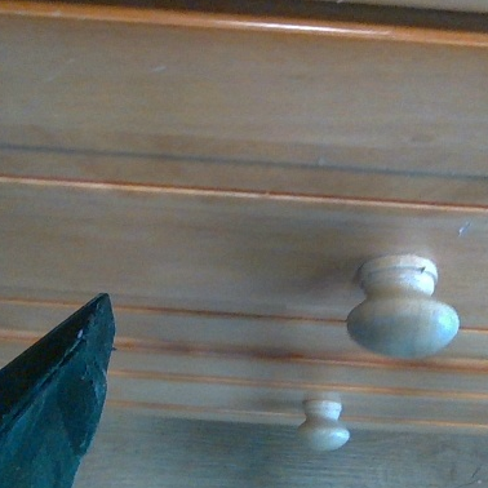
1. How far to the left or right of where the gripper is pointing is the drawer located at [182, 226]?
Left by 2.7 cm.
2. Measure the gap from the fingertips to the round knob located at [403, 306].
2.3 cm.
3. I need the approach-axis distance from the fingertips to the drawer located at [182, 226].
1.5 cm.
